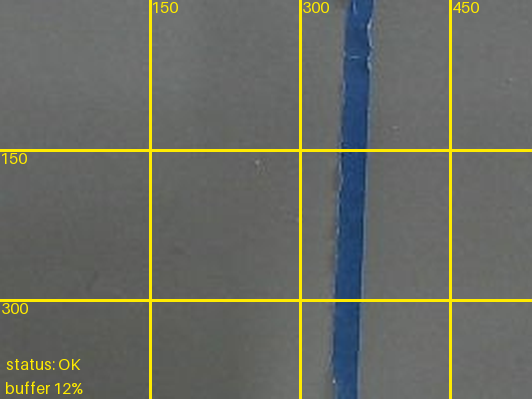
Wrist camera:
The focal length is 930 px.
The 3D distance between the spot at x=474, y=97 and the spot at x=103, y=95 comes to 5.4 inches.
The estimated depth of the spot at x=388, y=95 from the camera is 13.3 inches.
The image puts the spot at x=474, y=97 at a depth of 13.1 inches.
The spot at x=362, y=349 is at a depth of 13.5 inches.
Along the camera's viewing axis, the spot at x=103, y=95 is 13.7 inches out.
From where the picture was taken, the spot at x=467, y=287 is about 13.3 inches away.
